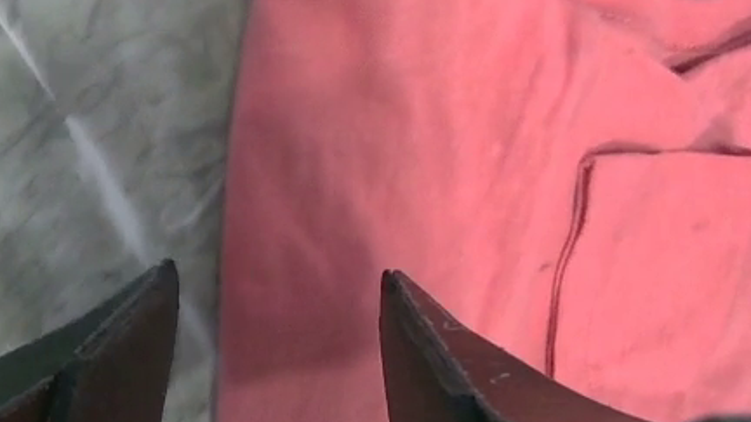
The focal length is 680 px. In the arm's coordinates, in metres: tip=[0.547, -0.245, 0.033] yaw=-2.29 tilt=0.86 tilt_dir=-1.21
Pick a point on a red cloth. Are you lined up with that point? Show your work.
Red cloth: at (482, 110)
Spot straight below the gripper: (260, 274)
Gap right in the picture: about 0.056 m
Gap up in the picture: about 0.037 m
Picture right, in the arm's axes = (cos(yaw), sin(yaw)) = (cos(-2.29), sin(-2.29)) = (-0.659, -0.752)
Picture up, in the arm's axes = (-sin(yaw), cos(yaw)) = (0.752, -0.659)
Move = gap right * picture right + gap up * picture up = 0.056 * (-0.659, -0.752) + 0.037 * (0.752, -0.659) = (-0.009, -0.066) m
New position = tip + move = (0.547, -0.245) + (-0.009, -0.066) = (0.538, -0.311) m
Length of the move = sqrt((-0.009)^2 + (-0.066)^2) = 0.067 m
Lined up (within 0.02 m)? 0.067 >= 0.02, so no
